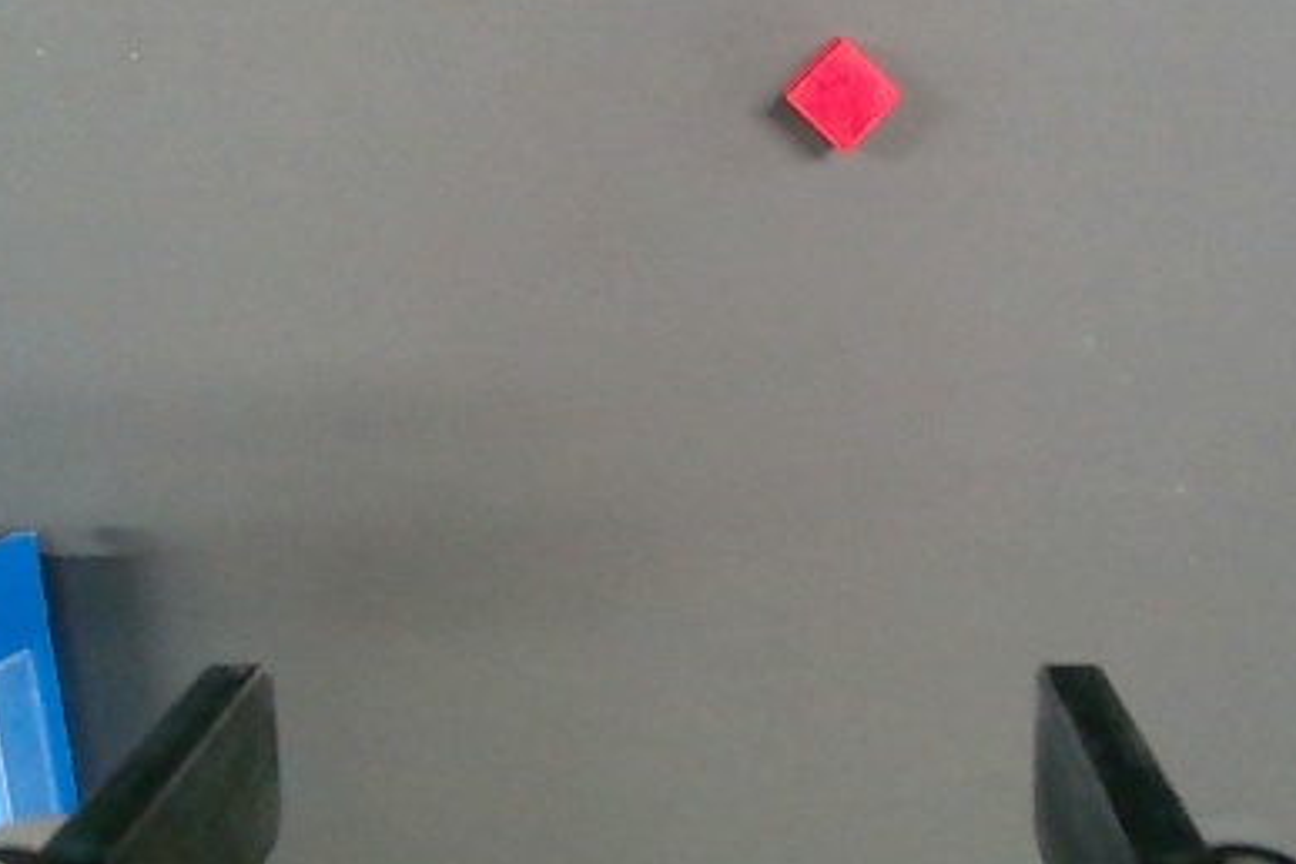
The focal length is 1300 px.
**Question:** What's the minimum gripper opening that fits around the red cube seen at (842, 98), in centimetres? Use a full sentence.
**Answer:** The span of the red cube seen at (842, 98) from edge to edge is 3.9 centimetres.

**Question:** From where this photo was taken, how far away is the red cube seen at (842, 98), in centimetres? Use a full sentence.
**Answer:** The red cube seen at (842, 98) is at a depth of 56.5 centimetres.

